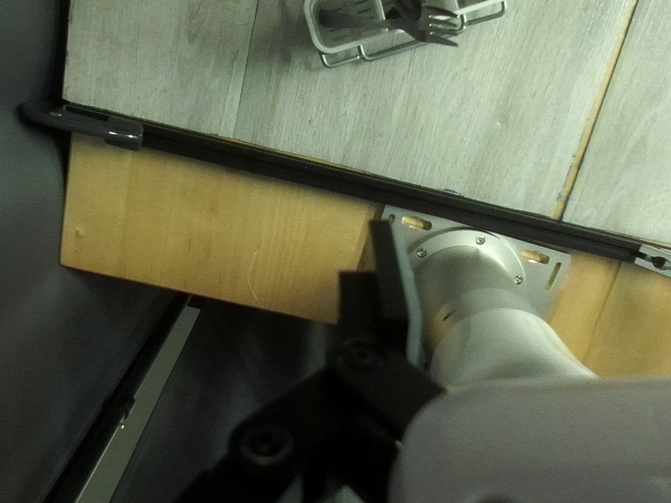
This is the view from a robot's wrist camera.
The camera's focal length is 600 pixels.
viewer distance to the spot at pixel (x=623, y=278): 0.590 m
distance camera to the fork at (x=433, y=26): 0.399 m
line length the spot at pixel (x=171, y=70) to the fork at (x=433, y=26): 0.247 m
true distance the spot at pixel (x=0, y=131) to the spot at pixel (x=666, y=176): 0.575 m
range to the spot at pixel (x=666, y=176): 0.557 m
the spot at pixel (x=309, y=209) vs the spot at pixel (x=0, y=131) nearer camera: the spot at pixel (x=0, y=131)
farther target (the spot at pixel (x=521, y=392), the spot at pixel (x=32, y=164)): the spot at pixel (x=32, y=164)
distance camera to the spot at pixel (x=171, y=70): 0.529 m
